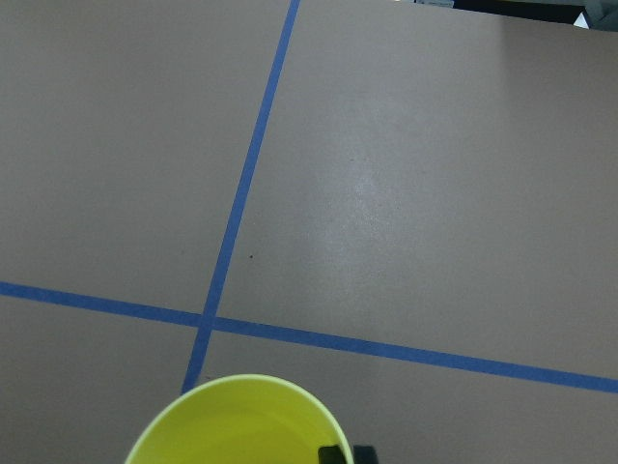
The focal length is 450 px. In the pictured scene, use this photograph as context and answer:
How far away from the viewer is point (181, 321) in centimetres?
32.9

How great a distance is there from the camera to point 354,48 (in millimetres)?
468

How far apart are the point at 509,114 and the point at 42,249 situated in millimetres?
436

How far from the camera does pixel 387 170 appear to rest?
15.76 inches

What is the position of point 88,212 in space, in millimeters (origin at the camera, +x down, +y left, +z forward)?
(-15, 181, 365)

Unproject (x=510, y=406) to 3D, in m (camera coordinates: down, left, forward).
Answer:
(0.125, -0.142, 0.315)

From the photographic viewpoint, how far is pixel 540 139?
426 mm

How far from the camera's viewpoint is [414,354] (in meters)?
0.328

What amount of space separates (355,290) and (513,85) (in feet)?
0.928

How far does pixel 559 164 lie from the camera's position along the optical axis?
0.414m

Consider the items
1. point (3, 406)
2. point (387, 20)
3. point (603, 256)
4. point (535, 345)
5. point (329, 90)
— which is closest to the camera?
point (3, 406)

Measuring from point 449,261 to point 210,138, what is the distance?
9.24 inches

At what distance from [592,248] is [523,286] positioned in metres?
0.076

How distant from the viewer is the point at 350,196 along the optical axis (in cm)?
38.6

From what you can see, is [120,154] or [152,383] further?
[120,154]

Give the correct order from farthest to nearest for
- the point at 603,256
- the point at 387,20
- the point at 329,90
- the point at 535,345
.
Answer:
1. the point at 387,20
2. the point at 329,90
3. the point at 603,256
4. the point at 535,345

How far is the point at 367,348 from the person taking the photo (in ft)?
1.076

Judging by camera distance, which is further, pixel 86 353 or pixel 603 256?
pixel 603 256

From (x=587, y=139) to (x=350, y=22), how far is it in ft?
0.886

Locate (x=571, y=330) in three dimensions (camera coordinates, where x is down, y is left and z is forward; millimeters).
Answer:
(77, -202, 342)

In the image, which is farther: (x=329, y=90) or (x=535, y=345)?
(x=329, y=90)

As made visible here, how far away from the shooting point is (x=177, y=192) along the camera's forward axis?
37.8cm

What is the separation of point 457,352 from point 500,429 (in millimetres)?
57
